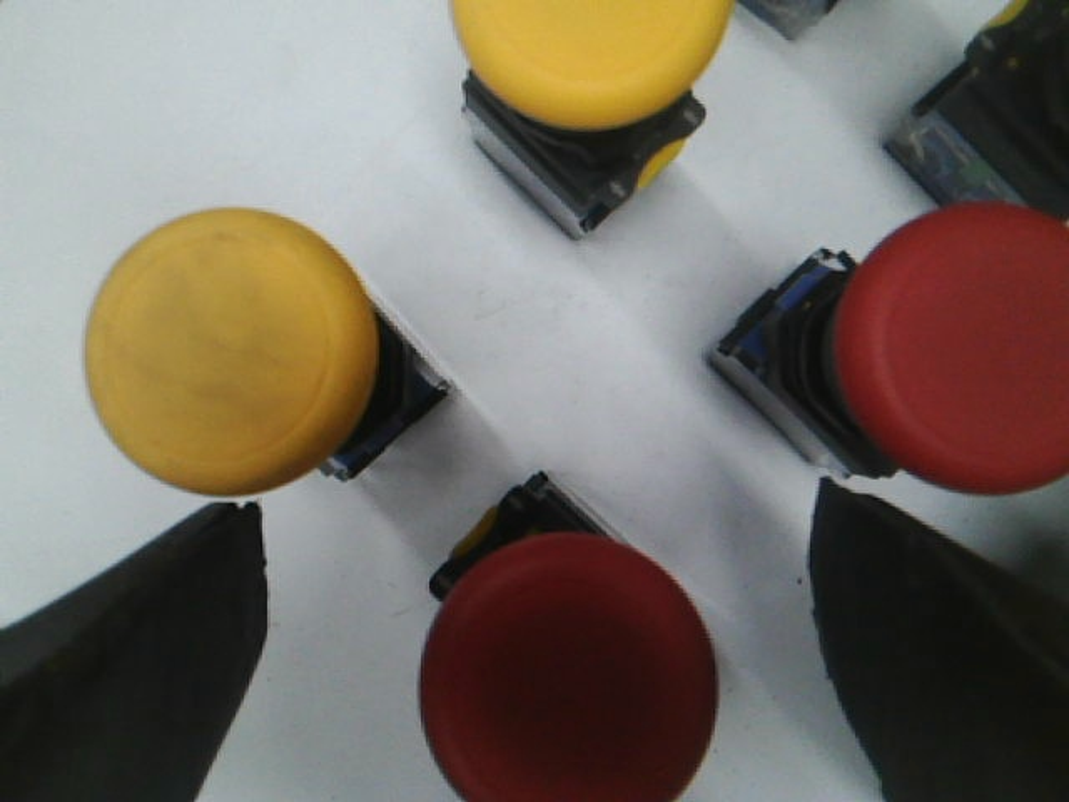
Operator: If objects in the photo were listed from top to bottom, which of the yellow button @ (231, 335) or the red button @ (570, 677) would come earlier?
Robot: the yellow button
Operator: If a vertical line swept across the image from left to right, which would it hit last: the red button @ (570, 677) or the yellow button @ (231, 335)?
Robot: the red button
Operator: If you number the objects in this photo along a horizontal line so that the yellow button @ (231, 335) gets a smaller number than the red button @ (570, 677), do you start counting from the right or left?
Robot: left
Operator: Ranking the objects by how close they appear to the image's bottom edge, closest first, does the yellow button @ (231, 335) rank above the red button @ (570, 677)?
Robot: no
